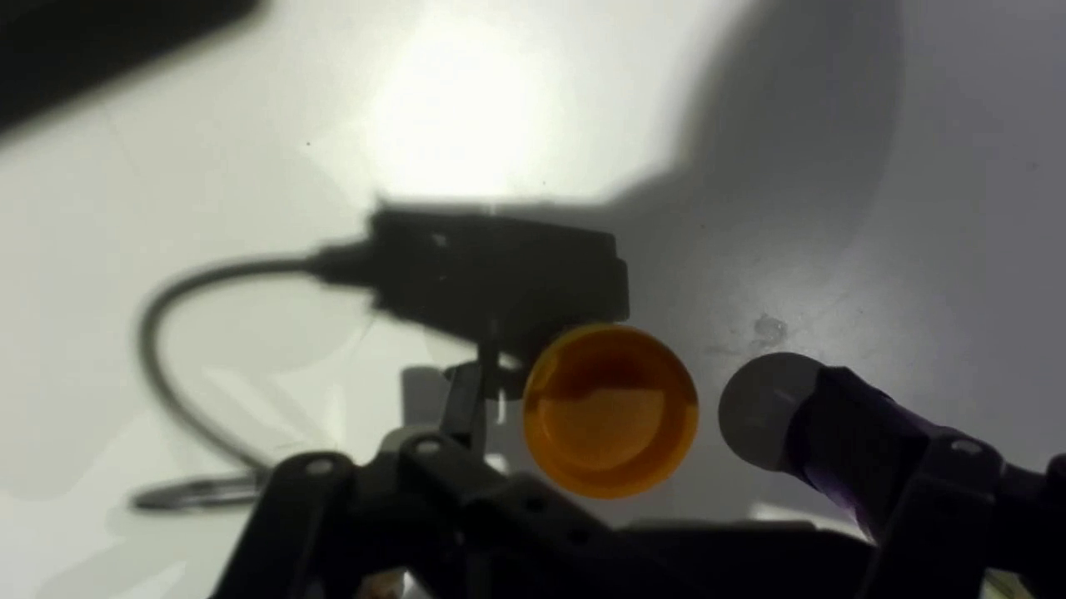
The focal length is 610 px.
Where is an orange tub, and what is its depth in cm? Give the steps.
Position in the image: (610, 415)
Opposite edges: (522, 410), (698, 410)
Size in the image = 698 − 522 = 176 px
Real size ≈ 5.2 cm
Distance = focal length × real size ÷ size in the image = 610 × 5.2 ÷ 176 = 18.0 cm
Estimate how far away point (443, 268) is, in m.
0.218
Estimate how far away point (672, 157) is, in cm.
21.6
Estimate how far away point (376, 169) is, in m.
0.211
